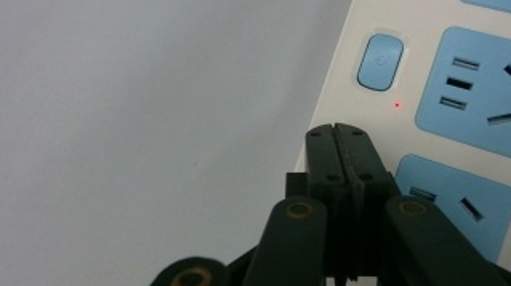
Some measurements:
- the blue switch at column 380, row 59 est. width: 0.01 m
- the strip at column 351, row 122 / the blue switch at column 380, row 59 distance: 0.02 m
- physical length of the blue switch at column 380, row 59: 0.02 m
